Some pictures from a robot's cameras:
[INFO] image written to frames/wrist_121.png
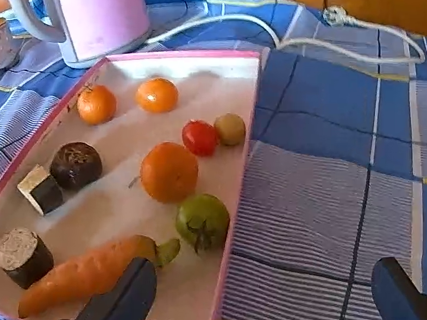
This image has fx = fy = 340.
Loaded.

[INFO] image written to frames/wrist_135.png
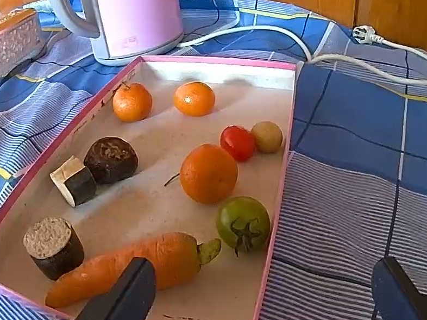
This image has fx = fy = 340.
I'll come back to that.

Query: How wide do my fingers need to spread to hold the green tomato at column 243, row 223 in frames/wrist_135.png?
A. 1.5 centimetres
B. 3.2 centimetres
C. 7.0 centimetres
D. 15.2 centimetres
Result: B
